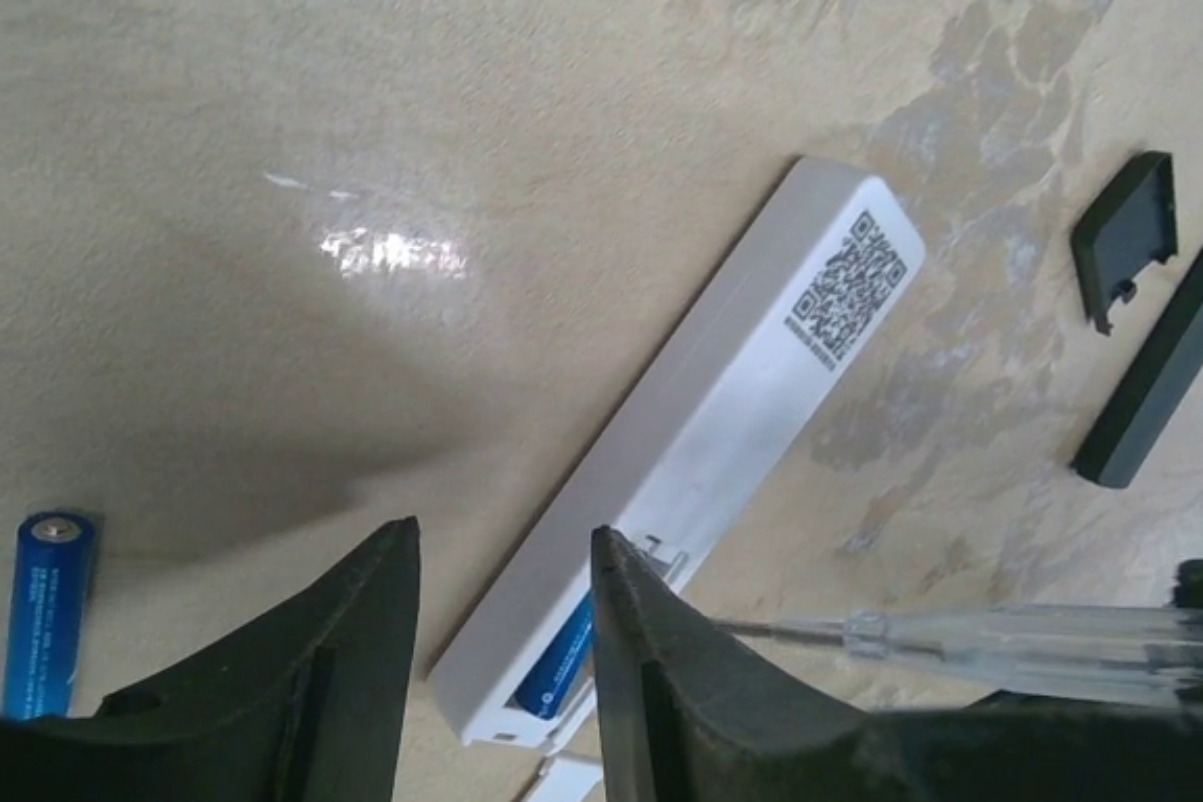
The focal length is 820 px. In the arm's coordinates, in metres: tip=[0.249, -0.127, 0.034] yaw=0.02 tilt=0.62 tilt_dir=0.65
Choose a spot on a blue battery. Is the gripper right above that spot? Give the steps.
Blue battery: at (55, 544)
Going straight down, the gripper lands at: (448, 477)
Gap right in the image ≈ -0.069 m
Gap up in the image ≈ 0.014 m (measured parallel to the ground, though from here the point appears below the landing spot)
Image right, in the arm's axes = (cos(yaw), sin(yaw)) = (cos(0.02), sin(0.02)) = (1.000, 0.020)
Image up, in the arm's axes = (-sin(yaw), cos(yaw)) = (-0.020, 1.000)
Move = gap right × image right + gap up × image up = -0.069 × (1.000, 0.020) + 0.014 × (-0.020, 1.000) = (-0.069, 0.013) m
Target = tip + move = (0.249, -0.127) + (-0.069, 0.013) = (0.180, -0.114) m
Length of the move = √((-0.069)² + 0.013²) = 0.070 m
Lined up (within 0.02 m)? 0.070 ≥ 0.02, so no
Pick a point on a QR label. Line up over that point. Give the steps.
QR label: at (861, 274)
Going straight down, the gripper lands at: (448, 477)
Gap right in the image ≈ 0.088 m
Gap up in the image ≈ 0.035 m
Image right, in the arm's axes = (cos(yaw), sin(yaw)) = (cos(0.02), sin(0.02)) = (1.000, 0.020)
Image up, in the arm's axes = (-sin(yaw), cos(yaw)) = (-0.020, 1.000)
Move = gap right × image right + gap up × image up = 0.088 × (1.000, 0.020) + 0.035 × (-0.020, 1.000) = (0.087, 0.037) m
Target = tip + move = (0.249, -0.127) + (0.087, 0.037) = (0.336, -0.090) m
Length of the move = √(0.087² + 0.037²) = 0.095 m
Already lined up (within 0.02 m)? 0.095 ≥ 0.02, so no
